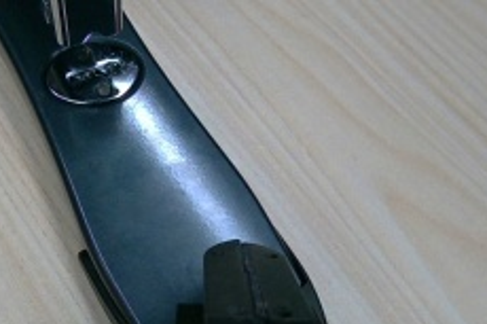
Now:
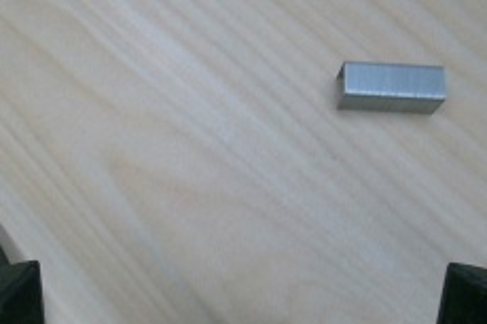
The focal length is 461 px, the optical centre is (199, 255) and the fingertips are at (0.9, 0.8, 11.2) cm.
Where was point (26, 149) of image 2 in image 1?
[299, 161]
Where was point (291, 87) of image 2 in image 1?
out of view
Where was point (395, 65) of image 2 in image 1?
out of view
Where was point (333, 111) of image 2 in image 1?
out of view
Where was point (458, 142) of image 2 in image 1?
out of view
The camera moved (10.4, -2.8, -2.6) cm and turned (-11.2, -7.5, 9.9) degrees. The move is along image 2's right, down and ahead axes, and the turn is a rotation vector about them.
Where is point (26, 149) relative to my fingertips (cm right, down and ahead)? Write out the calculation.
Match in image 1: (299, 161)
Lens distortion: small
Corrected for the turn = (299, 161) rotated by (11.2, 7.5, -9.9) degrees = (345, 33)
Disparity in x = 345 - 26 = 319 px
Pixels from centre = 345 - 199 = 146 px
Depth = (focal length × move right - pixels from centre × move ahead) / disparity = (461 × 10.4 - 146 × (-2.6)) / 319 = (4794.4 - (-379.6)) / 319 = 5174 / 319 = 16.2 cm
Right of the camera = (x - centre x) × depth / focal length = (26 - 199) × 16.2 / 461 = -6.1 cm
Down from the camera = (y - centre y) × depth / focal length = (149 - 255) × 16.2 / 461 = -3.7 cm
Offset = (right, down, depth) - fingertips = (-6.1, -3.7, 16.2) - (0.9, 0.8, 11.2) = (-7.0, -4.5, 5.0) cm
Is that point where the fingertips would close? no
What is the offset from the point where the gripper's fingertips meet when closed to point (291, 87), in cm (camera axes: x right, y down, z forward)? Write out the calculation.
Match in image 1: out of view, so can't triangulate
Depth ≈ 16.3 cm
Right of the camera = (x - centre x) × depth / focal length = (291 - 199) × 16.3 / 461 = 3.3 cm
Down from the camera = (y - centre y) × depth / focal length = (87 - 255) × 16.3 / 461 = -5.9 cm
Offset = (right, down, depth) - fingertips = (3.3, -5.9, 16.3) - (0.9, 0.8, 11.2) = (2.4, -6.7, 5.1) cm
Is that point where the fingertips would close? no
